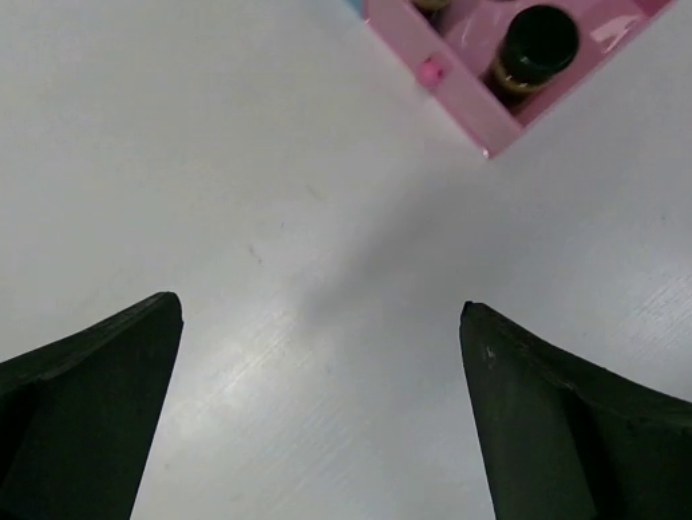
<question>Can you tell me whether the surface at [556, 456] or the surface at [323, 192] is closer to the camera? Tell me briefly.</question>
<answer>The closer one is the surface at [556, 456].</answer>
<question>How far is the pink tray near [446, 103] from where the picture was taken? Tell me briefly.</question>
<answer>385 mm.</answer>
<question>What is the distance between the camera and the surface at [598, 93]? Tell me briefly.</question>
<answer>Approximately 396 mm.</answer>
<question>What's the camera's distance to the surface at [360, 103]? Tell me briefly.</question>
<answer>398 mm from the camera.</answer>
